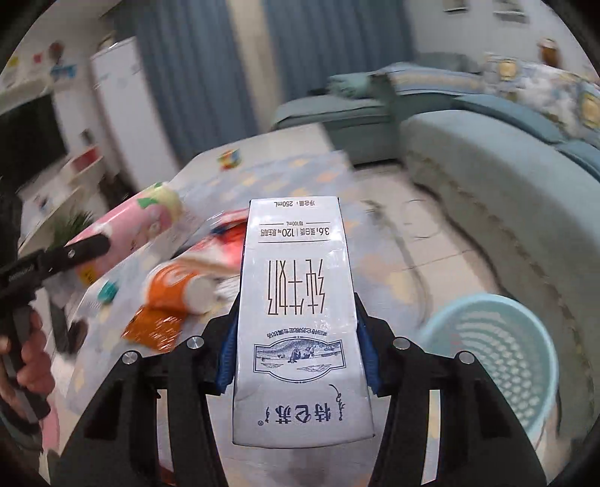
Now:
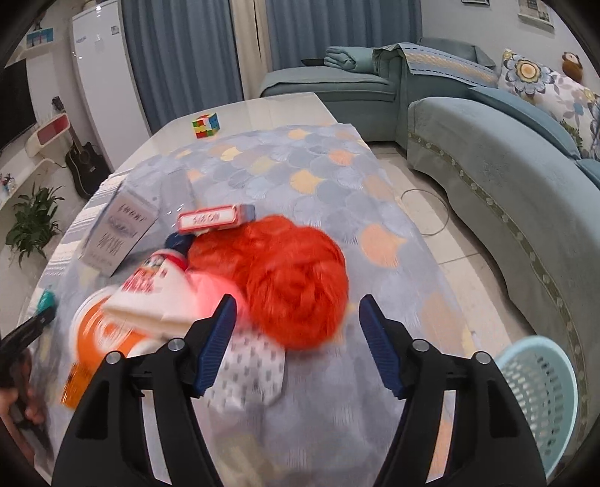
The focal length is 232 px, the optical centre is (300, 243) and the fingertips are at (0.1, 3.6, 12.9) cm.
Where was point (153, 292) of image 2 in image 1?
[208, 251]
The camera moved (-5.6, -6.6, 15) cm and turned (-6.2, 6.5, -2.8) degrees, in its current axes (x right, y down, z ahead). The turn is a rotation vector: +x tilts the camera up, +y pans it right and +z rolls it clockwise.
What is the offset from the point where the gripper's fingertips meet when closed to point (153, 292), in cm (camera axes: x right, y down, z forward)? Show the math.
In image 1: (208, 251)
Lens distortion: too large to triangulate
Depth by eye ≈ 14.6 cm
Right of the camera ≈ -11.0 cm
Down from the camera ≈ 3.7 cm
From the fingertips = (right, down, depth) − fingertips = (-11.0, 3.7, 14.6) − (0.1, 3.6, 12.9) = (-11.1, 0.1, 1.7) cm
Between the fingers? no
